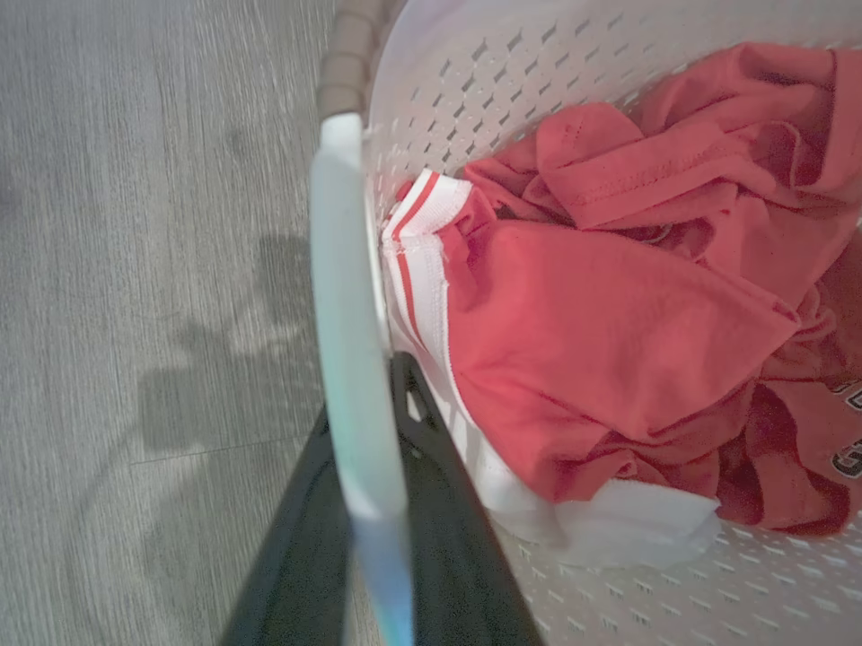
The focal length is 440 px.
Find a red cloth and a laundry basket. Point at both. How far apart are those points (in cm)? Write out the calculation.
Red cloth: at (672, 294), depth: about 17.7 cm
Laundry basket: at (449, 70), depth: about 14.0 cm
Offset across the image: about 11.8 cm
Depth offset = 17.7 - 14.0 = 3.7 cm
Straight-line distance = sqrt(offset across the image^2 + depth offset^2) = sqrt(11.8^2 + 3.7^2) = 12.4 cm
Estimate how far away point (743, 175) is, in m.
0.174
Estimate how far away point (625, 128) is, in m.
0.184
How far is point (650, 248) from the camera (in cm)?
17.9
